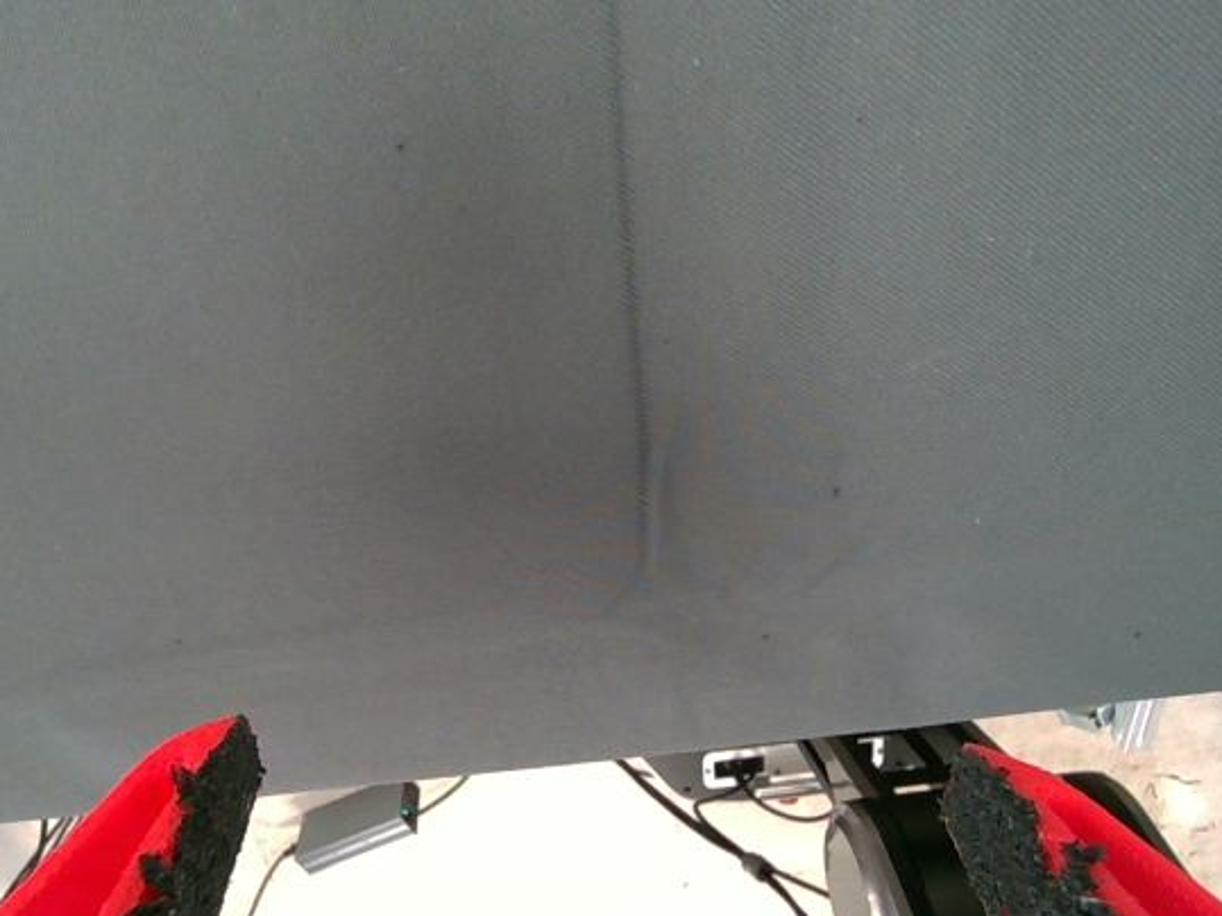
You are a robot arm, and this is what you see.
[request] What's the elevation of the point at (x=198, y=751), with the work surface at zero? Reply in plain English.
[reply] Relative to the work surface, the height of the point at (x=198, y=751) is 127 mm.
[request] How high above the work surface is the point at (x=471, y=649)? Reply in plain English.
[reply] Measured up from the work surface, the point at (x=471, y=649) is at 0 mm.
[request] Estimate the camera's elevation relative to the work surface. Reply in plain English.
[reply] The lens's height over the work surface is 193 mm.
